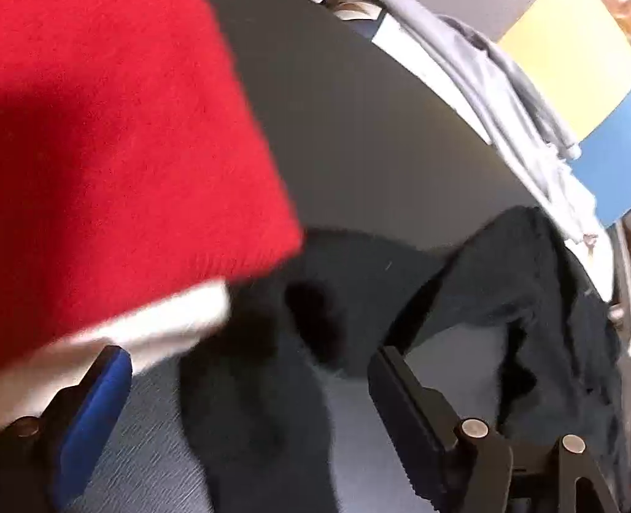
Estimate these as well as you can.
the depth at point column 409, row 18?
approximately 62.8 centimeters
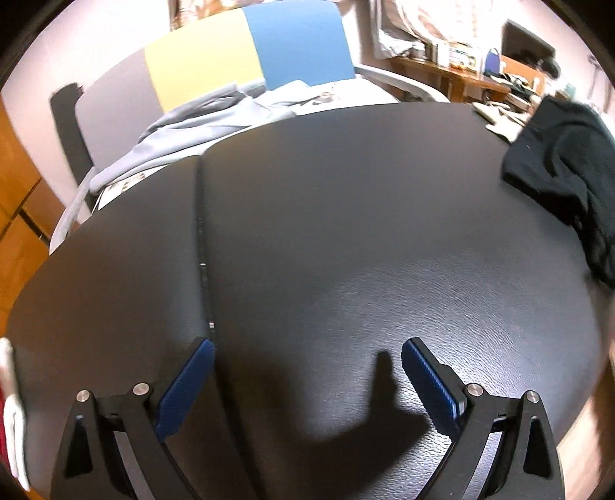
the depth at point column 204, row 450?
approximately 11.2 centimeters
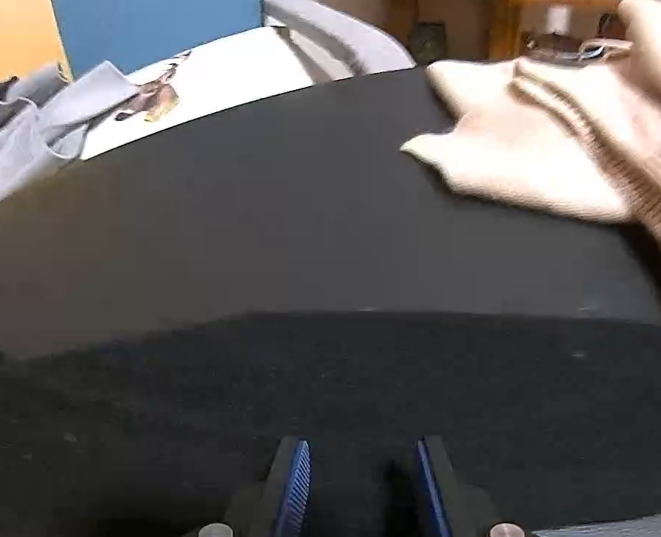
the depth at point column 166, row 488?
approximately 15.0 centimeters
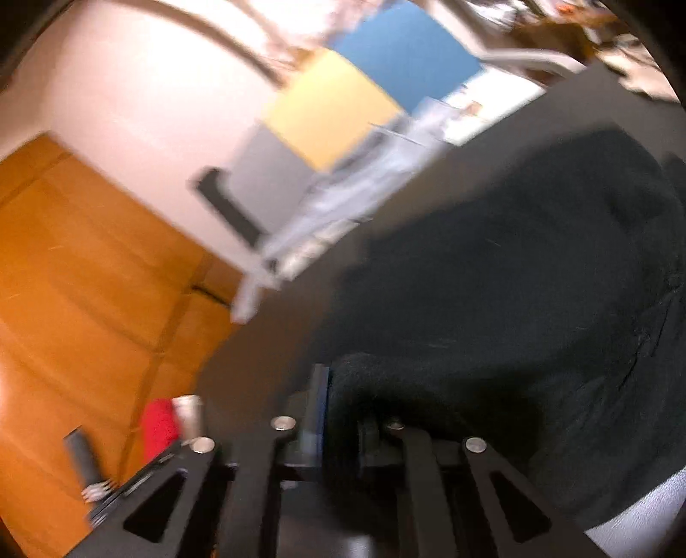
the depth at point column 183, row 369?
approximately 101.6 centimeters
